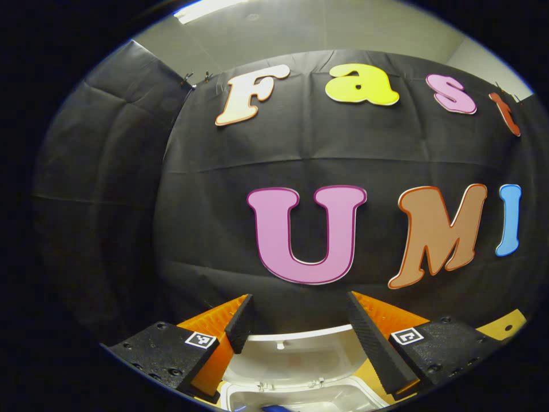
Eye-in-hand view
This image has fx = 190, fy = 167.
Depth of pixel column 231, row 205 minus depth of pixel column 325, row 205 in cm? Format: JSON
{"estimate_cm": 10.1}
